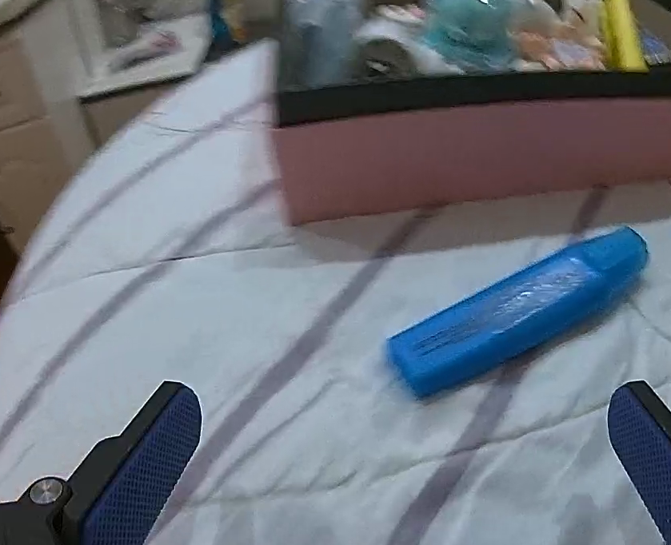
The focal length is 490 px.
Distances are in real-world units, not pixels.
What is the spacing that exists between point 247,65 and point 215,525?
280 mm

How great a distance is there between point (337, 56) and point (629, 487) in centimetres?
21.7

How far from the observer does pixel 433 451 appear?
0.13m

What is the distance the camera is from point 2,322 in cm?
17.5

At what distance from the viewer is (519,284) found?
0.15m

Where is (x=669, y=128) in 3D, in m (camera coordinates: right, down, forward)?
(0.146, -0.063, 0.174)

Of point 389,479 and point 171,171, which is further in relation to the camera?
point 171,171

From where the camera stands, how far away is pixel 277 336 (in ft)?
0.52

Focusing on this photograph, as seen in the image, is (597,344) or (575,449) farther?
(597,344)

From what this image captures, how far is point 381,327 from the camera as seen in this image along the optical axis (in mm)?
158

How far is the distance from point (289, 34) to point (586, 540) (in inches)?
9.13

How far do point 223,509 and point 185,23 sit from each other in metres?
1.30

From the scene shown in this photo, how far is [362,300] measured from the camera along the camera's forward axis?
6.54 inches

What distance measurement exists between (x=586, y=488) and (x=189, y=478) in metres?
0.11

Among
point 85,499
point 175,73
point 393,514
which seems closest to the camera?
point 85,499

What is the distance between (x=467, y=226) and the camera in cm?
18.6

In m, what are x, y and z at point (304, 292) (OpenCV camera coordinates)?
(-0.011, 0.007, 0.171)

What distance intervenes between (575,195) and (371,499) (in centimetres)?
15.1

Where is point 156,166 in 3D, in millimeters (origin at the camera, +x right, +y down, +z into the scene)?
(-91, -51, 232)

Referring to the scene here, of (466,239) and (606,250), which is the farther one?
(466,239)

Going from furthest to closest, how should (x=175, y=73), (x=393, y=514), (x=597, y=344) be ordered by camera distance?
(x=175, y=73), (x=597, y=344), (x=393, y=514)

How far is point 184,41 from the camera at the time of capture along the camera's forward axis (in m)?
1.07

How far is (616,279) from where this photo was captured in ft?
0.48
